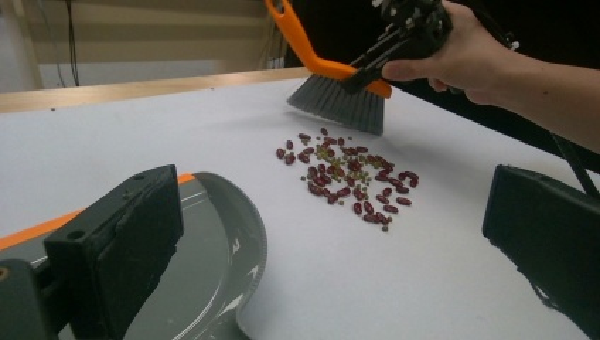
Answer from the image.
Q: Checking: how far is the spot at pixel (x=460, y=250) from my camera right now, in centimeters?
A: Roughly 27.8 centimeters.
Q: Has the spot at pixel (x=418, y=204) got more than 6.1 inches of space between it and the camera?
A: Yes.
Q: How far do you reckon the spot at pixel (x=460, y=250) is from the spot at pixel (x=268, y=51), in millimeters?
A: Roughly 1756 millimeters.
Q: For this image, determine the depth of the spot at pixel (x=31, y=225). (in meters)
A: Roughly 0.209 meters.
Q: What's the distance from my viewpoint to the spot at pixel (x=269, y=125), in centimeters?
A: Roughly 40.4 centimeters.
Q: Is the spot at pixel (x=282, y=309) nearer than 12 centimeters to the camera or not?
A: No.
